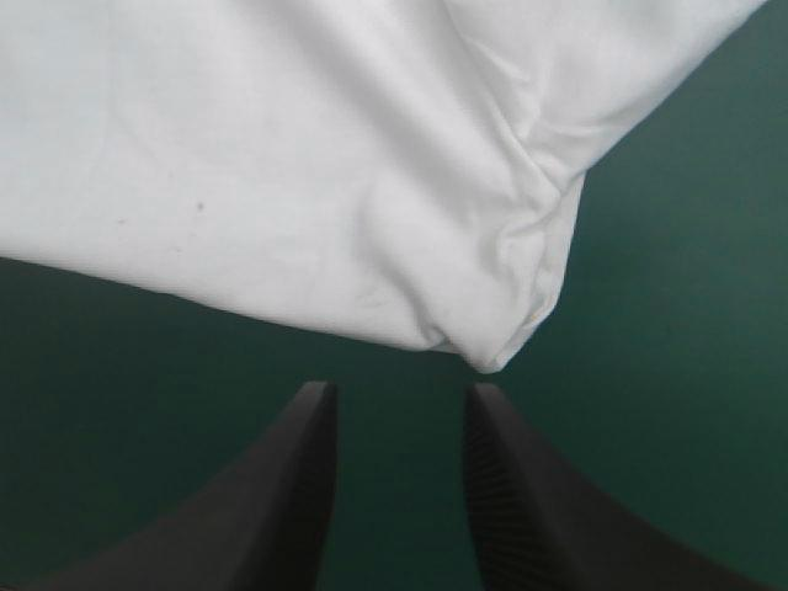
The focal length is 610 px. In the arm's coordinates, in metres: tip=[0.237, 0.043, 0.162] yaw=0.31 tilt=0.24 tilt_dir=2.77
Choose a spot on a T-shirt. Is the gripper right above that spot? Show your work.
T-shirt: pixel (360, 169)
Going straight down, the gripper lands at: (436, 328)
Offset right in the picture ≈ -0.029 m
Offset up in the picture ≈ 0.046 m
Picture right, in the arm's axes = (cos(yaw), sin(yaw)) = (cos(0.31), sin(0.31)) = (0.952, 0.305)
Picture up, in the arm's axes = (-sin(yaw), cos(yaw)) = (-0.305, 0.952)
Move = offset right · picture right + offset up · picture up = -0.029 · (0.952, 0.305) + 0.046 · (-0.305, 0.952) = (-0.042, 0.035) m
Goal = tip + move = (0.237, 0.043) + (-0.042, 0.035) = (0.195, 0.078) m
Distance to move = √((-0.042)² + 0.035²) = 0.055 m
Lined up (within 0.02 m)? 0.055 ≥ 0.02, so no
